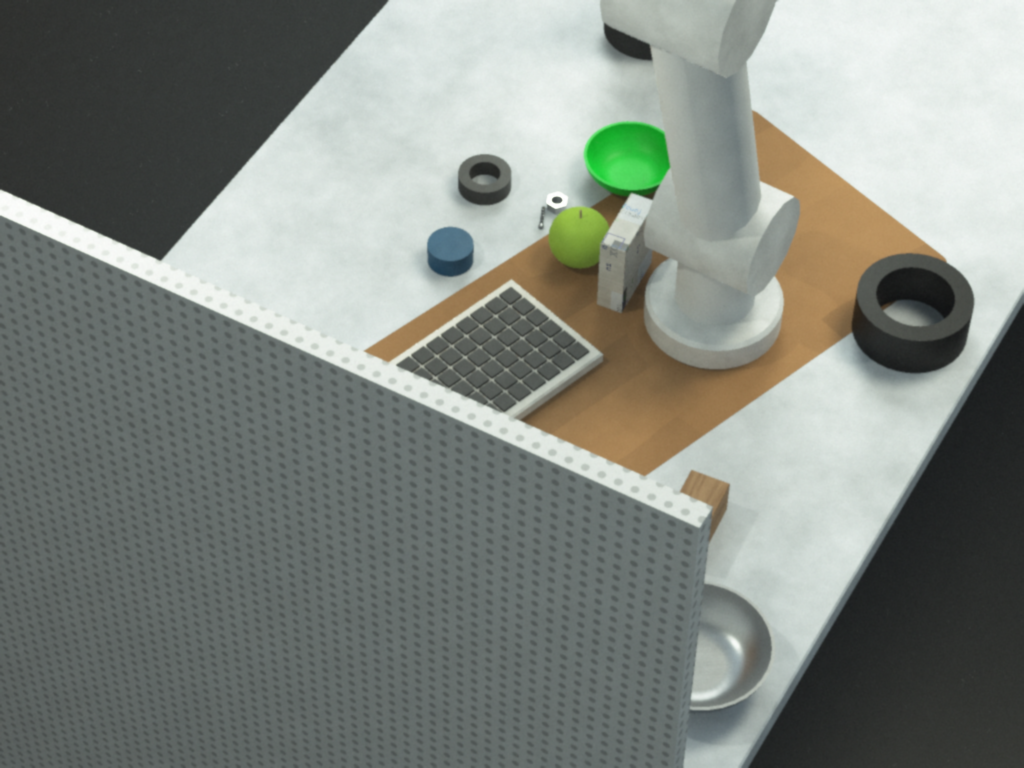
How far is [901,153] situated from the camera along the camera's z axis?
2.826 meters

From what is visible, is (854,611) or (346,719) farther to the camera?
(854,611)

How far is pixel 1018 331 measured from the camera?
137.27 inches

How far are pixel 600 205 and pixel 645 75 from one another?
0.196m

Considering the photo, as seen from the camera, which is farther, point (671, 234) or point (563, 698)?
point (671, 234)

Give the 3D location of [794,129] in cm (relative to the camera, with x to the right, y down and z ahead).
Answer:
(29.3, -26.4, 284.7)

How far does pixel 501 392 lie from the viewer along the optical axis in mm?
2595

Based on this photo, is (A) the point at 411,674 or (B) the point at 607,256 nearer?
(A) the point at 411,674

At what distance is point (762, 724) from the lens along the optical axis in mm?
2380

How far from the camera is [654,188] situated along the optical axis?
275.3 centimetres

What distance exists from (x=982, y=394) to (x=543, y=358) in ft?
3.197

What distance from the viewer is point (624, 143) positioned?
2814 millimetres

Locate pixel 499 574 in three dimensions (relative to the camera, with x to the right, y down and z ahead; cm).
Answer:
(-0.9, 13.8, 198.8)

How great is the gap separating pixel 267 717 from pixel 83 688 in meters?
0.232

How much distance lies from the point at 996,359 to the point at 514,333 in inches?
40.08

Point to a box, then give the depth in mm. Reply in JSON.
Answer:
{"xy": [624, 255], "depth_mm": 2617}

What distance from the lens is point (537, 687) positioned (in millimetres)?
2072

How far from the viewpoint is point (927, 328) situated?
2610mm
